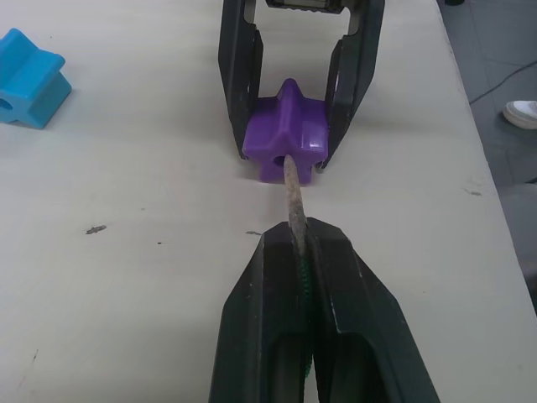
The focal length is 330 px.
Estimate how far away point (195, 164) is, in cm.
14.1
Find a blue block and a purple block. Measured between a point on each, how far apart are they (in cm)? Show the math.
Blue block: pixel (34, 88), depth ≈ 13.6 cm
Purple block: pixel (288, 123), depth ≈ 11.8 cm
Difference across the image ≈ 10.5 cm
Depth difference = 13.6 - 11.8 = 1.8 cm
Straight-line distance = √(difference across the image² + depth difference²) = √(10.5² + 1.8²) = 10.7 cm
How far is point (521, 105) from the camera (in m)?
1.02
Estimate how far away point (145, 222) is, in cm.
12.6
